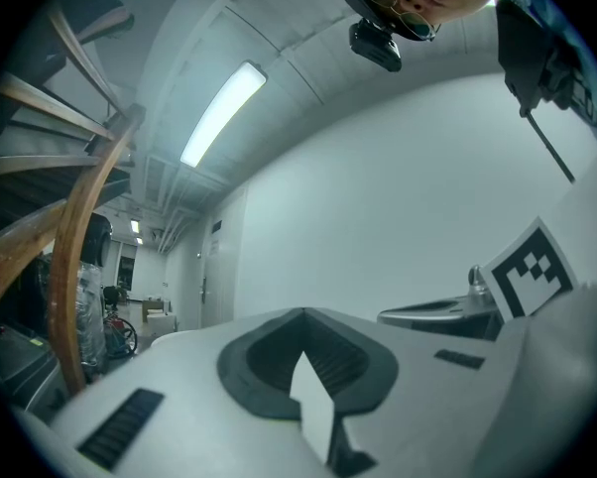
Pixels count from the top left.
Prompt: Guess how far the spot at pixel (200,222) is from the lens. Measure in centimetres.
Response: Approximately 196.9 cm.

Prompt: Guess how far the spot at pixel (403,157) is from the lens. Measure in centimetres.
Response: Approximately 49.5 cm.

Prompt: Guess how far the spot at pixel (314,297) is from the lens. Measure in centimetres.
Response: Approximately 63.7 cm.

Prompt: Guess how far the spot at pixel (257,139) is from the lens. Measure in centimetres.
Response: Approximately 120.3 cm.

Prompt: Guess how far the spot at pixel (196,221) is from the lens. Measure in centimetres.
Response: Approximately 214.0 cm.

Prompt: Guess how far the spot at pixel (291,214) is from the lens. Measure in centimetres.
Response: Approximately 83.0 cm.

